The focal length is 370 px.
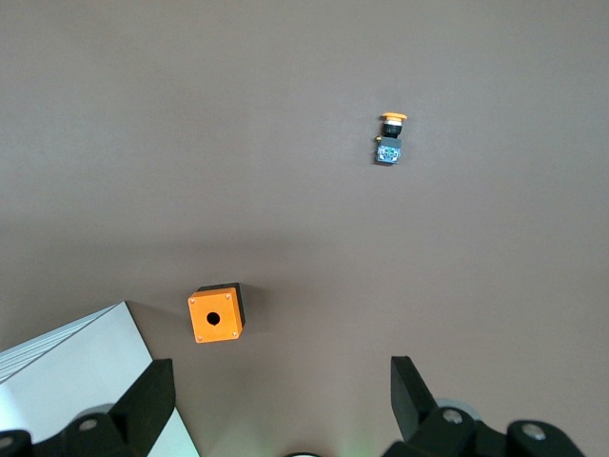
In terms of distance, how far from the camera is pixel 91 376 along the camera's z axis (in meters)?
0.516

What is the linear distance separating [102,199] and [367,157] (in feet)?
1.514

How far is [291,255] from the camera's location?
0.639 meters

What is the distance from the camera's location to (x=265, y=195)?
625 mm

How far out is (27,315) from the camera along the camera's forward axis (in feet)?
2.207

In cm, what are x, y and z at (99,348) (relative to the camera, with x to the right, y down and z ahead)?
(-31.2, 17.9, 54.9)

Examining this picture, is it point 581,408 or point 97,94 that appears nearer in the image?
point 97,94

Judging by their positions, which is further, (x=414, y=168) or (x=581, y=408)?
(x=581, y=408)

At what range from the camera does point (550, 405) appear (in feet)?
2.184

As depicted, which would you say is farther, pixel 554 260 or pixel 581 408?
pixel 581 408

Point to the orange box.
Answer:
[216,315]

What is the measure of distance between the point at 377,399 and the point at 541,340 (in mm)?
311

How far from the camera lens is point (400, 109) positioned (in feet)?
1.950

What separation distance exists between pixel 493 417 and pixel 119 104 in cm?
86.3

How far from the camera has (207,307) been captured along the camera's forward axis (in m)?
0.595

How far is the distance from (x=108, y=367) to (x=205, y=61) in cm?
50.3

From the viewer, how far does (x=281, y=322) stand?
65.9 centimetres

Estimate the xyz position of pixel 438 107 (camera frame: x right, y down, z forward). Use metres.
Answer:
(0.212, -0.198, 0.592)
